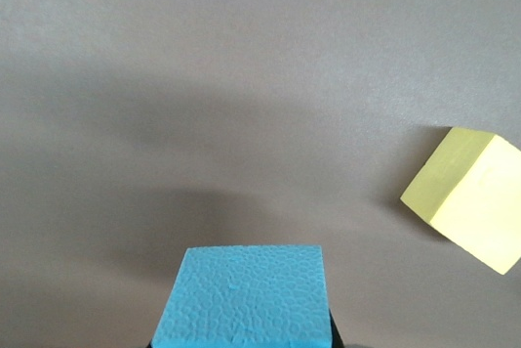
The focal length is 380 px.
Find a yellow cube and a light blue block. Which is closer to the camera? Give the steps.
Yellow cube: pixel (479, 190), depth ≈ 21.1 cm
Light blue block: pixel (242, 339), depth ≈ 11.7 cm
Comparison: 11.7 < 21.1
Answer: light blue block
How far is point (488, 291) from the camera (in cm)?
28.8
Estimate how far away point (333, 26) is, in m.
0.251
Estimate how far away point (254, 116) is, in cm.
26.5
